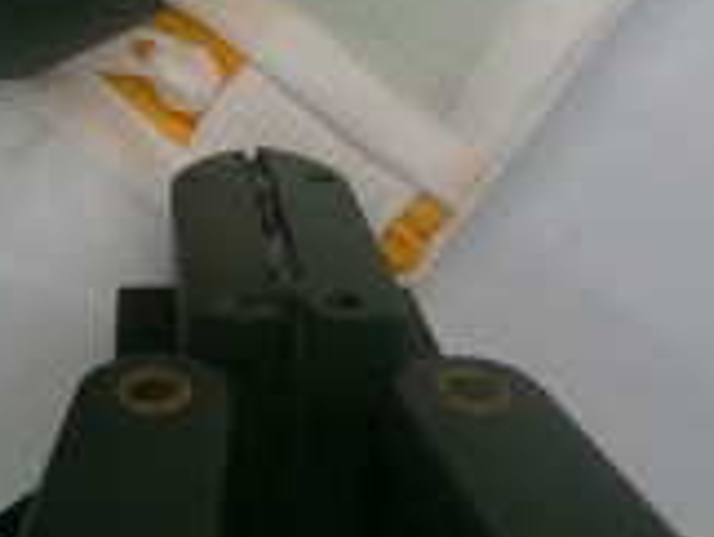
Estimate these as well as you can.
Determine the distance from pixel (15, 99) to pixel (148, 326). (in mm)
~46 millimetres
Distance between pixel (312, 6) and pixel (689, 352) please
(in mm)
~58 millimetres
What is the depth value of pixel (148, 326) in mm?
~80 millimetres
